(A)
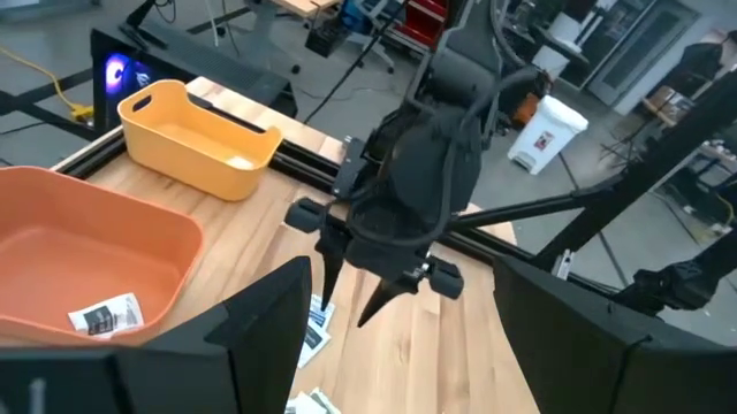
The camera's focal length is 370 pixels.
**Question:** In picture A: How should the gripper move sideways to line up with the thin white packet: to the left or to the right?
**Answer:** Left

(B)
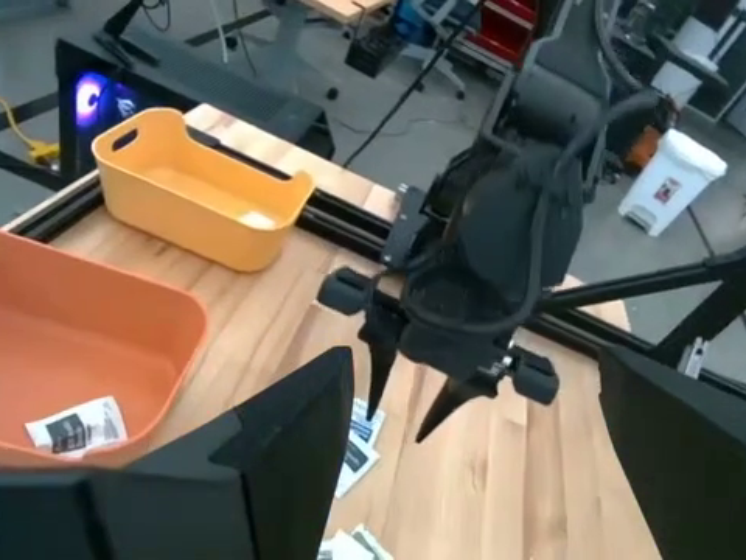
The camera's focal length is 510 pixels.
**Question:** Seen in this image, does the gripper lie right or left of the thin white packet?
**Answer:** Right

